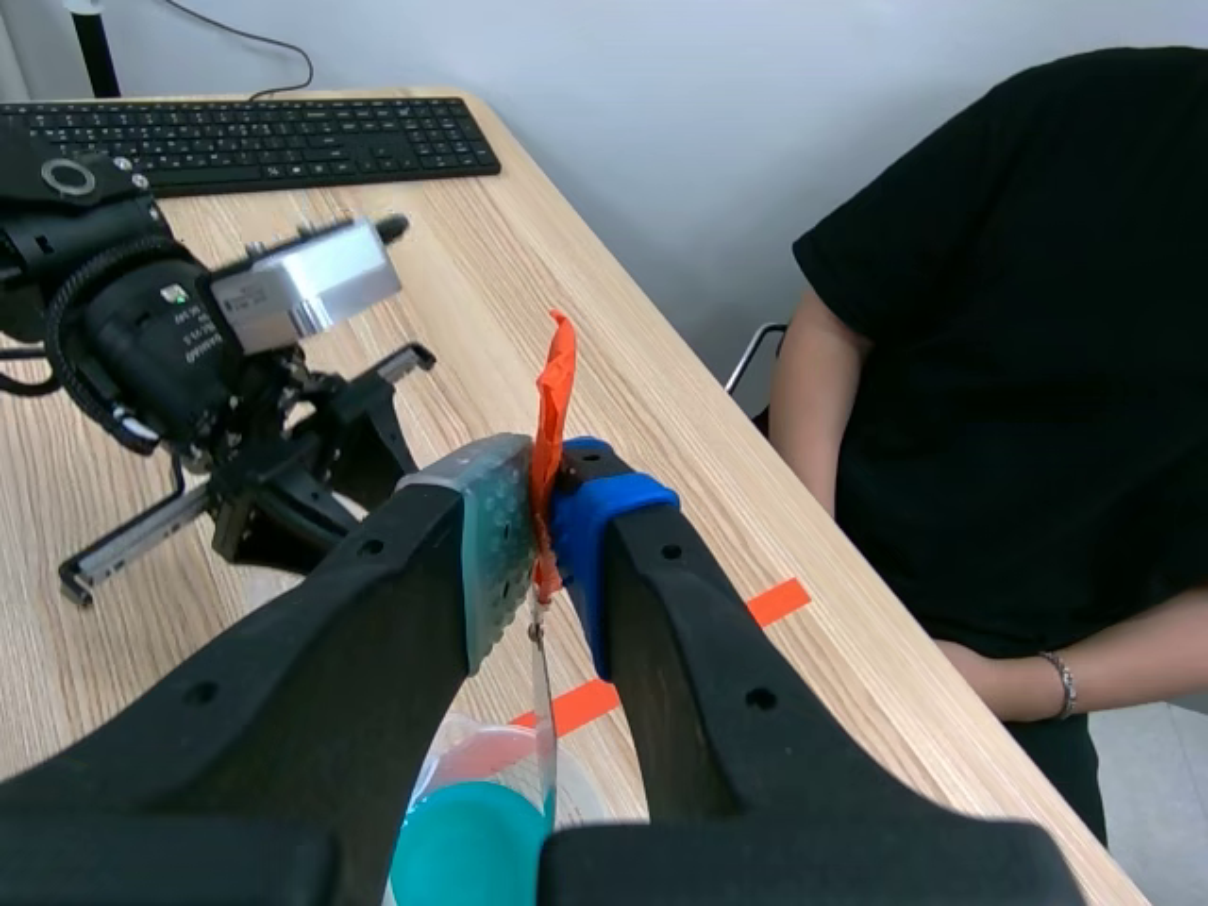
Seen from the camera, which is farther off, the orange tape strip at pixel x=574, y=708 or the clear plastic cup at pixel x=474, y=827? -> The orange tape strip sits farther back.
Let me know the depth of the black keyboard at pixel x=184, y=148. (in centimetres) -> About 62.0cm from the camera.
